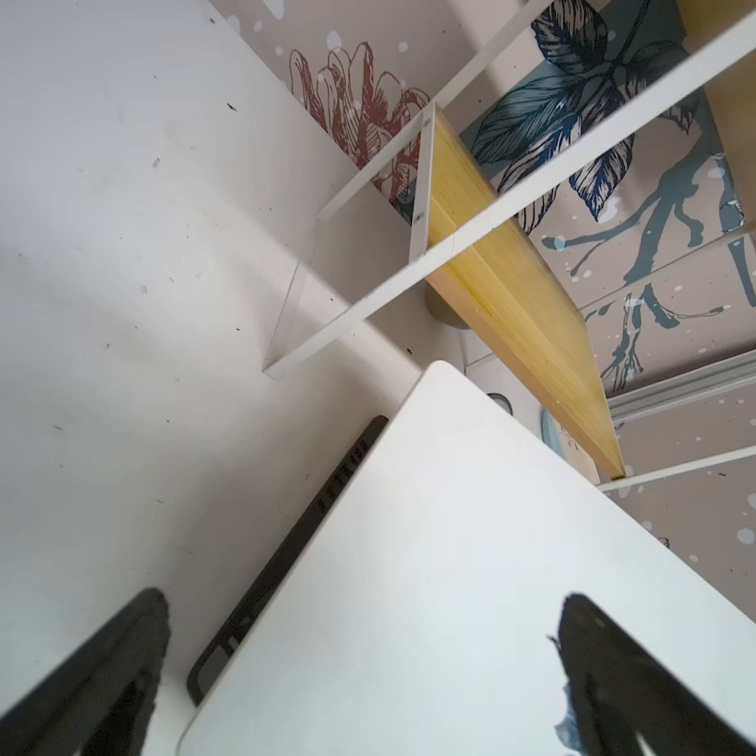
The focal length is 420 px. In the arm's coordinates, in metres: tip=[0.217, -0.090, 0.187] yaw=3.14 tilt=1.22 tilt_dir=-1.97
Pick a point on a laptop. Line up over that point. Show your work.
Laptop: pixel (458, 589)
Where the gripper would land: (93, 640)
Gap right in the image: about 0.107 m
Gap up in the image: about 0.017 m
Image right, in the arm's axes = (cos(yaw), sin(yaw)) = (cos(3.14), sin(3.14)) = (-1.000, 0.002)
Image up, in the arm's axes = (-sin(yaw), cos(yaw)) = (-0.002, -1.000)
Move = gap right * image right + gap up * image up = 0.107 * (-1.000, 0.002) + 0.017 * (-0.002, -1.000) = (-0.107, -0.017) m
Goal = tip + move = (0.217, -0.090) + (-0.107, -0.017) = (0.110, -0.107) m
Length of the move = sqrt((-0.107)^2 + (-0.017)^2) = 0.108 m
Already lined up (within 0.02 m)? 0.108 >= 0.02, so no
